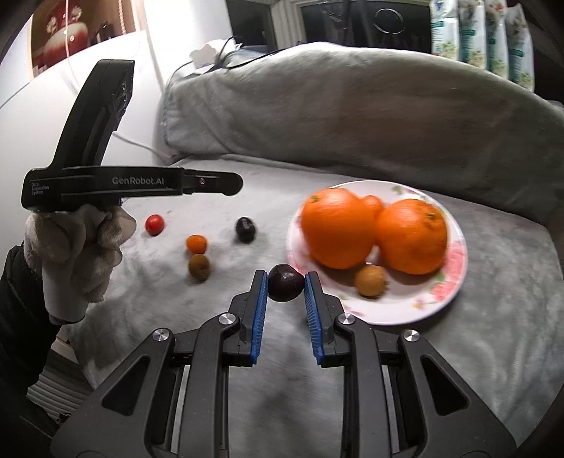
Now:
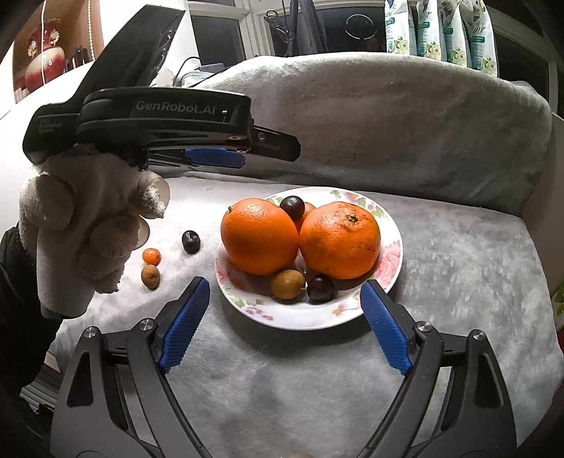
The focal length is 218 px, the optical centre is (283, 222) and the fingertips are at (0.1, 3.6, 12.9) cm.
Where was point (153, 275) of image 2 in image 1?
[204, 265]
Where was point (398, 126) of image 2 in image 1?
[454, 130]
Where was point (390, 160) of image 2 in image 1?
[443, 161]
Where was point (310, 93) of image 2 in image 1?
[376, 87]
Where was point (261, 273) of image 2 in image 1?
[340, 267]
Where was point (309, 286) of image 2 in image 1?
[387, 282]
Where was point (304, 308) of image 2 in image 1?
[387, 303]
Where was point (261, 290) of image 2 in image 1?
[341, 285]
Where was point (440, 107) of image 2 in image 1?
[492, 118]
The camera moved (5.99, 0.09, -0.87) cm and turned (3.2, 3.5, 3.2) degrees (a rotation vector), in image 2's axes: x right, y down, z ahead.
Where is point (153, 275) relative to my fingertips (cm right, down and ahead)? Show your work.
Same point in image 1: (204, 265)
Lens distortion: too large to triangulate
Estimated depth ≈ 21.9 cm
Right of the camera ≈ -15.4 cm
Down from the camera ≈ 6.3 cm
From the fingertips = (right, down, depth) - fingertips = (-15.4, 6.3, 21.9) - (0.1, 3.6, 12.9) = (-15.5, 2.7, 9.0) cm
Between the fingers? no
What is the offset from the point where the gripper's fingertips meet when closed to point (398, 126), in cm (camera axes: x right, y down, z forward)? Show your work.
Same point in image 1: (454, 130)
Lens distortion: too large to triangulate
Estimated depth ≈ 22.8 cm
Right of the camera ≈ 14.5 cm
Down from the camera ≈ -12.2 cm
From the fingertips = (right, down, depth) - fingertips = (14.5, -12.2, 22.8) - (0.1, 3.6, 12.9) = (14.4, -15.8, 9.9) cm
Between the fingers? no
